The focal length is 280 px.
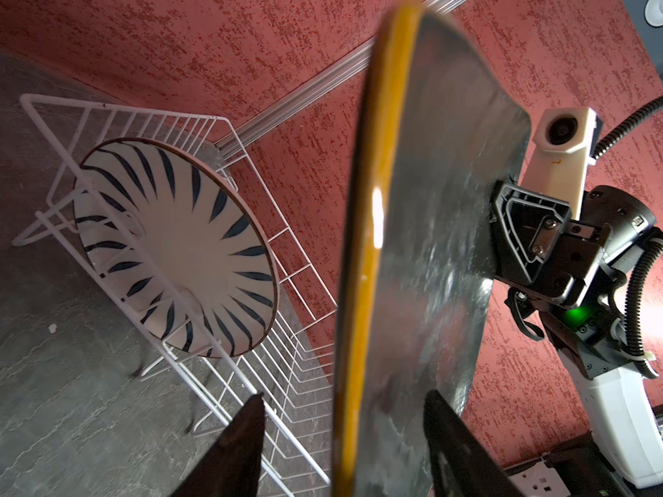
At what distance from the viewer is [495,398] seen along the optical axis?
67.9 cm

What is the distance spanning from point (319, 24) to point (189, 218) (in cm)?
47.2

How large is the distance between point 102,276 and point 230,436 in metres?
0.300

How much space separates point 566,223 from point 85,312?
1.368ft

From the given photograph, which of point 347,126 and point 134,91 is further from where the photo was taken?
point 347,126

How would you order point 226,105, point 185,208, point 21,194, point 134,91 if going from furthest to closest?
1. point 226,105
2. point 134,91
3. point 21,194
4. point 185,208

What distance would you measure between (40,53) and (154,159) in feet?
0.986

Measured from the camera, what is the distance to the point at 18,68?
0.318m

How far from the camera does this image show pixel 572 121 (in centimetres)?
21.0

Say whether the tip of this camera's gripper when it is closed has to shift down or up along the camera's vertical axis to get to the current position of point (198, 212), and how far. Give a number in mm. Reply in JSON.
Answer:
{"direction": "up", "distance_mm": 78}

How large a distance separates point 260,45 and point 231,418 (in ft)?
1.804

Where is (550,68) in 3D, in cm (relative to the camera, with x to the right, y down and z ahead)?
(49.4, -37.9, 60.1)

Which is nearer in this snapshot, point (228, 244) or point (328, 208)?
point (228, 244)

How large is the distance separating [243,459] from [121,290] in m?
0.295

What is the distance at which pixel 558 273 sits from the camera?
0.195 meters

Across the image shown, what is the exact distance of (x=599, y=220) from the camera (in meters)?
0.244

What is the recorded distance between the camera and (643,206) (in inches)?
9.35

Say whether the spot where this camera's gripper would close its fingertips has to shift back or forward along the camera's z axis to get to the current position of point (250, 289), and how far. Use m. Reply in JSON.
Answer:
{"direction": "forward", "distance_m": 0.159}

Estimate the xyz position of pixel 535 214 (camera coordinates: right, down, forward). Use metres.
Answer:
(0.150, -0.023, 0.198)

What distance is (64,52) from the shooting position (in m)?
0.367

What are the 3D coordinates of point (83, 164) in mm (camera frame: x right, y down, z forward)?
(-201, -64, 237)

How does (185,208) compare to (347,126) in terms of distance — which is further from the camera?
(347,126)

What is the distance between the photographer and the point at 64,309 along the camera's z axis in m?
0.258

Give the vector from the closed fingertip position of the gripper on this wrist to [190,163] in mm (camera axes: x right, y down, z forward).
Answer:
(-103, -107, 108)

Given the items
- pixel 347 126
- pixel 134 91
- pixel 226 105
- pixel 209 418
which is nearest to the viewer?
pixel 209 418

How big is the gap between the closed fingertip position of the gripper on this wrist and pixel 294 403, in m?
0.466

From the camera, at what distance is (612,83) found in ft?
1.901
